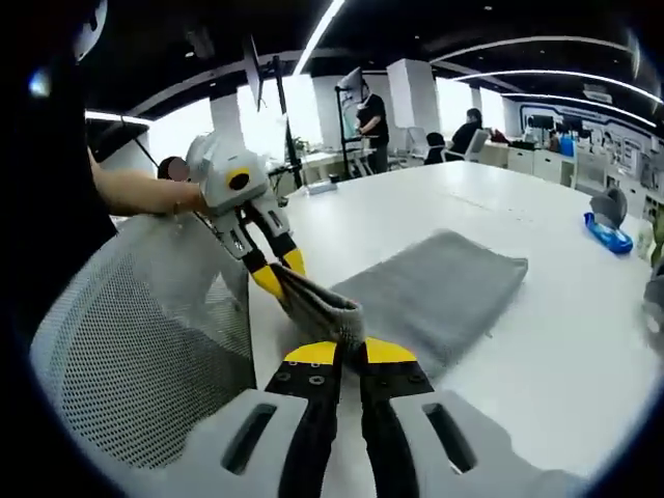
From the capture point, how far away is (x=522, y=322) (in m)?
0.18

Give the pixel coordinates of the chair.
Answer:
(125, 342)

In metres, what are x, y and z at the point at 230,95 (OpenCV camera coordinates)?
(-2.253, -2.891, 3.199)

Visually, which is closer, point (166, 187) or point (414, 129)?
point (166, 187)

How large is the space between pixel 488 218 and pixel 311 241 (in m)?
0.40

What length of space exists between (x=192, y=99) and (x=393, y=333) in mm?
4917

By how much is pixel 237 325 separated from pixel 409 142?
11.784 feet

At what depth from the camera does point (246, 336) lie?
0.820ft

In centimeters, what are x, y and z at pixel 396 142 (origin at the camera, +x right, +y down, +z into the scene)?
(93.4, -177.2, 356.4)

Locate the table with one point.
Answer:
[560, 363]

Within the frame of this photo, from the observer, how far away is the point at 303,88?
3.67 m

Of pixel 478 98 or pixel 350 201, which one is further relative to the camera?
pixel 478 98

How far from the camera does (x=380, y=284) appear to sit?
29.8 cm

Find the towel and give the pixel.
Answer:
(446, 285)

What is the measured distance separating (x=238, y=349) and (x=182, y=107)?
492.5 cm

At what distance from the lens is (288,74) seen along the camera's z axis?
11.172ft

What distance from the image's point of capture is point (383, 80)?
3922 millimetres

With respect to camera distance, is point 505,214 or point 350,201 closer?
point 505,214

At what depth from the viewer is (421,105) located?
3627 mm

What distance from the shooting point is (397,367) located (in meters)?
0.08
